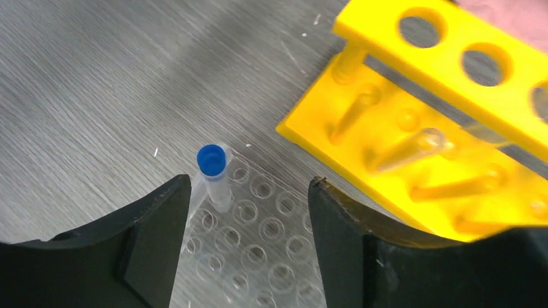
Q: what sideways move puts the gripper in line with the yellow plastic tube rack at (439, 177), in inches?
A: I'd say 5 in to the right.
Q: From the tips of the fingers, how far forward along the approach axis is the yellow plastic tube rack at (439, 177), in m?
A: Approx. 0.03 m.
